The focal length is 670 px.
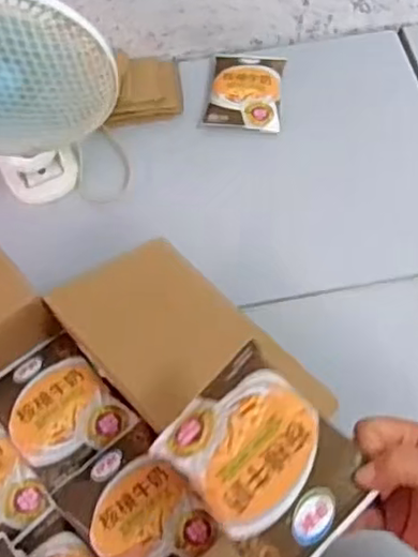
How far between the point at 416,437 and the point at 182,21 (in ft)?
2.146

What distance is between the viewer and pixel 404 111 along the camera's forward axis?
2.771 feet

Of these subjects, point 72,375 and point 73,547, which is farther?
point 72,375

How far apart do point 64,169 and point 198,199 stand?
16.8 centimetres

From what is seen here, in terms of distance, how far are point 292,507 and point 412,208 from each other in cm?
50.4

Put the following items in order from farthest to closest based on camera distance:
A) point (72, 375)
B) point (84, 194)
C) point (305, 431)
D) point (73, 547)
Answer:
1. point (84, 194)
2. point (72, 375)
3. point (73, 547)
4. point (305, 431)

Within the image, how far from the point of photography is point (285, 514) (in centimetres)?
41.6

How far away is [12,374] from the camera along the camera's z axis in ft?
2.209

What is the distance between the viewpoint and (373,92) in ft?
2.844

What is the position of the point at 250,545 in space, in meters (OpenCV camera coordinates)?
(0.026, 0.158, 0.417)

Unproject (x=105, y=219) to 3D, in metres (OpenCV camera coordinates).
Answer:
(-0.126, -0.076, 0.851)

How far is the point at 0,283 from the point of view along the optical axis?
0.744 meters

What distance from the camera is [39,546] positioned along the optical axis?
607mm

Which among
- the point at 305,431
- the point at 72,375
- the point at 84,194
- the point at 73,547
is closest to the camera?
the point at 305,431

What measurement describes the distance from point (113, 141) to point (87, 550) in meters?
0.470

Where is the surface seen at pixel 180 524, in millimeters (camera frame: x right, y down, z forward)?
(-21, 206, 597)

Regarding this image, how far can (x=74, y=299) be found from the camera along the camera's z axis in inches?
24.44

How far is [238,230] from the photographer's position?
874 millimetres

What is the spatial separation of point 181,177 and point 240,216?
0.301 ft

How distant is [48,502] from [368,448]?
0.330 m

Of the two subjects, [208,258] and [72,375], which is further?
[208,258]

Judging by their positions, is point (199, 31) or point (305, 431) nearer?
point (305, 431)

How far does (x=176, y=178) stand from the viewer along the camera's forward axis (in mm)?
861
